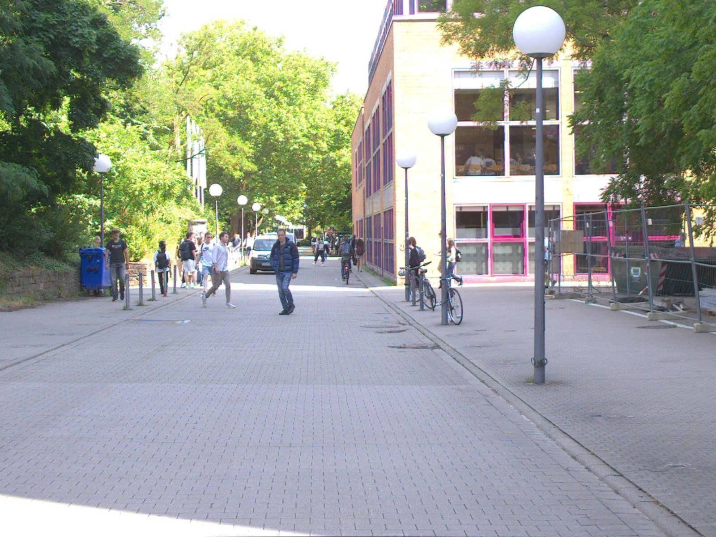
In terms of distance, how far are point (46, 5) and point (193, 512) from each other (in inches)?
1156

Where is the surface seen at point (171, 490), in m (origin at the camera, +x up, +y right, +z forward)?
(-1.35, -1.14, 9.37)

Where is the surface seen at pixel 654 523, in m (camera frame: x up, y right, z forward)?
(-1.38, 1.61, 8.35)

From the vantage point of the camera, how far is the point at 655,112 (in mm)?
26350

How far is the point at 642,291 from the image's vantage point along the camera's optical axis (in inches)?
1320

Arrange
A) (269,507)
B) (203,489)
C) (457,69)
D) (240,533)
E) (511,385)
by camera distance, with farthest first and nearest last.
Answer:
(457,69), (511,385), (203,489), (269,507), (240,533)

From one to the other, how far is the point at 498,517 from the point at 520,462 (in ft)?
7.15

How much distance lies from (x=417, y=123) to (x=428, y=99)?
0.91 meters

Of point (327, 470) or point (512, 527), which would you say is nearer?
point (512, 527)

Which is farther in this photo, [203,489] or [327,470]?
[327,470]

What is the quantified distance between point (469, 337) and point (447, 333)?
4.33 ft

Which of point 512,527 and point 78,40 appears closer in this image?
point 512,527

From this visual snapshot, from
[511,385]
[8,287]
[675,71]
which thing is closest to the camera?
[511,385]

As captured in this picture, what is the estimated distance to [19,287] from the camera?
3681 cm

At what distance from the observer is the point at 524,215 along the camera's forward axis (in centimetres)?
6298

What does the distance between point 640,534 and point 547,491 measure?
1416 mm

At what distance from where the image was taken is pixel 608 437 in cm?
1180

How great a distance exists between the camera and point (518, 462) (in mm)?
10726

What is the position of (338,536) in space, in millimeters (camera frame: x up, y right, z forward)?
(-1374, -99, 7906)

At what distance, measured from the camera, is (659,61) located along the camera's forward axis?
1021 inches

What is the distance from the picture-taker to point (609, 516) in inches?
338

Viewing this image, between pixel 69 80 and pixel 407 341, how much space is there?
1699 cm

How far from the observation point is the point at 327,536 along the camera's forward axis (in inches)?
314
